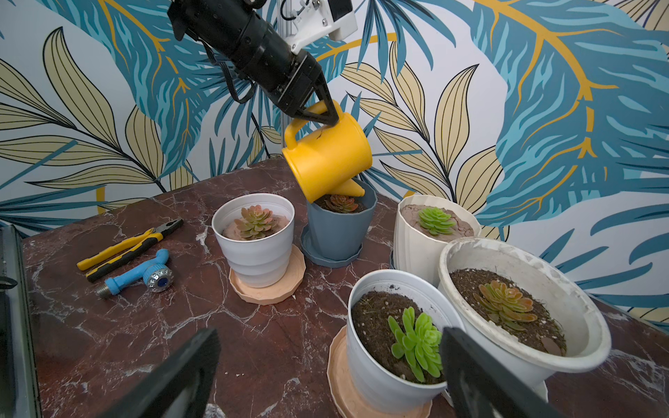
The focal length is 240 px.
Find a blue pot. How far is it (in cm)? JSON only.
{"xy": [338, 231], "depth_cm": 36.4}
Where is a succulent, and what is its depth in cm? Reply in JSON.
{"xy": [505, 303], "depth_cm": 26.3}
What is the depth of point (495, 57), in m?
0.410
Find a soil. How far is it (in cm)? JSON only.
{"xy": [377, 305], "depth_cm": 25.7}
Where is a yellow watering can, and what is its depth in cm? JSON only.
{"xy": [331, 155], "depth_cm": 32.4}
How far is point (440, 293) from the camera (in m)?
0.244
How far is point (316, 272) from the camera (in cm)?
39.3
